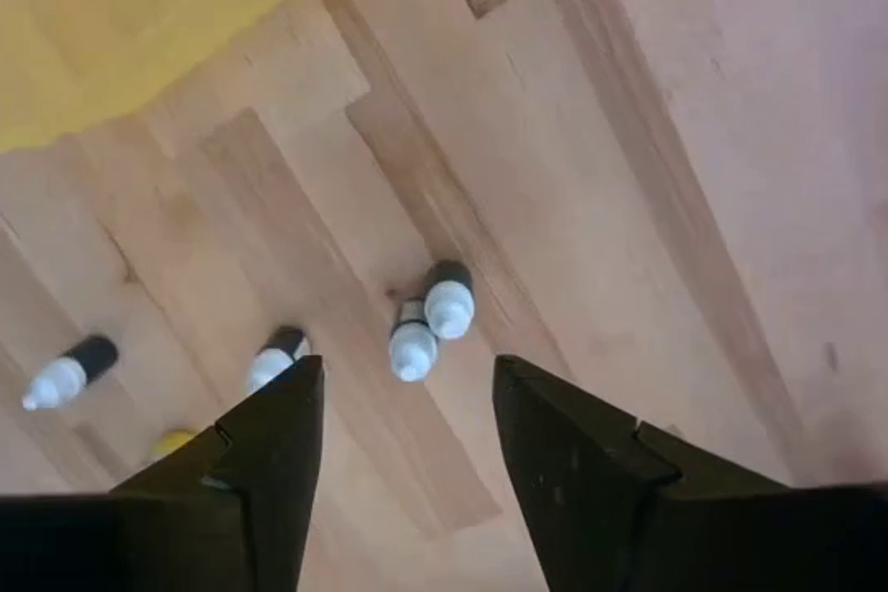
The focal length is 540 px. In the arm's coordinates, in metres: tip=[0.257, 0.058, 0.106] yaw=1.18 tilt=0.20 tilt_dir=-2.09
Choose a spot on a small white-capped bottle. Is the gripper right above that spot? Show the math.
Small white-capped bottle: pixel (449, 295)
Going straight down, the gripper lands at: (451, 249)
Error right in the image ≈ 0.002 m
Error up in the image ≈ -0.009 m
Image right, in the arm's axes = (cos(yaw), sin(yaw)) = (cos(1.18), sin(1.18)) = (0.381, 0.925)
Image up, in the arm's axes = (-sin(yaw), cos(yaw)) = (-0.925, 0.381)
Move = error right × image right + error up × image up = 0.002 × (0.381, 0.925) + (-0.009) × (-0.925, 0.381) = (0.009, -0.002) m
Target = tip + move = (0.257, 0.058) + (0.009, -0.002) = (0.266, 0.056) m
Length of the move = √(0.009² + (-0.002)²) = 0.009 m
Lined up (within 0.02 m)? 0.009 < 0.02, so yes
